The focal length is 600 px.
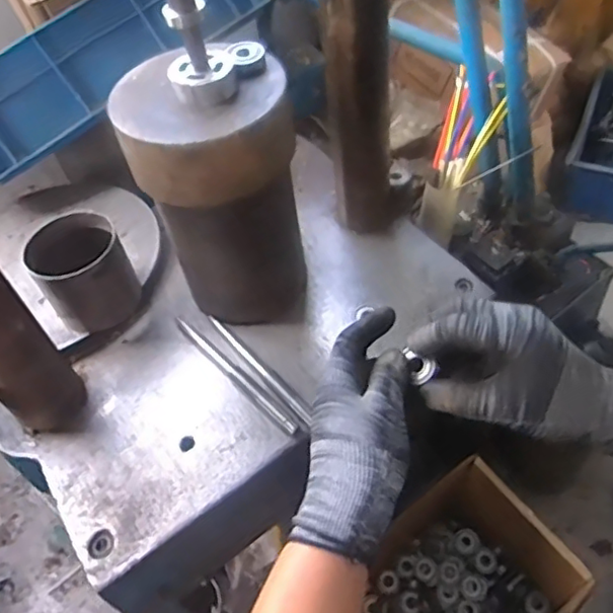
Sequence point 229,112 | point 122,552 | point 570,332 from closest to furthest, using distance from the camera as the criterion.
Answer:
point 229,112, point 122,552, point 570,332

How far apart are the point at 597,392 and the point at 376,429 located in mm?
156

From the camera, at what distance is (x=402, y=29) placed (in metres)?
0.76

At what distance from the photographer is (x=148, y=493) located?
1.809ft

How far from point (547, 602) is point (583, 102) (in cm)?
102.1

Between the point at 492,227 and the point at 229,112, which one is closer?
the point at 229,112

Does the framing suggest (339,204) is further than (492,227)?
No

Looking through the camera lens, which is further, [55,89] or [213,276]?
[55,89]

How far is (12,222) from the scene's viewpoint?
745 mm

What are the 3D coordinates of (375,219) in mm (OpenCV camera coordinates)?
(82, -104, 701)

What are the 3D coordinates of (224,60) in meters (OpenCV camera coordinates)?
(-0.068, -0.202, 0.477)

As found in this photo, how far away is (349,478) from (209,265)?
26.5 cm

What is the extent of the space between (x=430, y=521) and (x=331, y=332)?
1.281ft

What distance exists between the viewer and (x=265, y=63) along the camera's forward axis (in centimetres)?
50.4

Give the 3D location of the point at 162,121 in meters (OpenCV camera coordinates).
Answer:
(-0.113, -0.146, 0.465)

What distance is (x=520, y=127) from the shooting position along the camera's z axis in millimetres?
662

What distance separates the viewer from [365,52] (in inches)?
20.72

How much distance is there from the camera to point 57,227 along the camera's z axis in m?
0.60

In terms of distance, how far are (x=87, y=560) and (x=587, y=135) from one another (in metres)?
1.20

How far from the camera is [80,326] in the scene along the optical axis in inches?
25.00

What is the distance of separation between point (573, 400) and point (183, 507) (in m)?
0.33

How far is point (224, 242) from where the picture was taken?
1.905 ft

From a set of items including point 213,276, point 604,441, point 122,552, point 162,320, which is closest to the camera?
point 604,441
